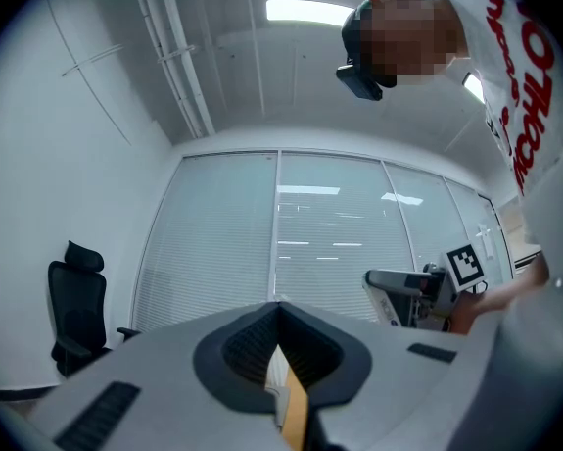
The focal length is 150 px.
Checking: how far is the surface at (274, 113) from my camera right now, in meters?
1.528 meters.
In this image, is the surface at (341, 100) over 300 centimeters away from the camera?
No.
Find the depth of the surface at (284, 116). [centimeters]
150.6 centimeters.
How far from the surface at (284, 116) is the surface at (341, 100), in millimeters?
813 millimeters.
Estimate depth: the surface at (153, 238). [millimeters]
913 millimeters.
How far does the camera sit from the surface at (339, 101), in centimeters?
155.0 centimeters.
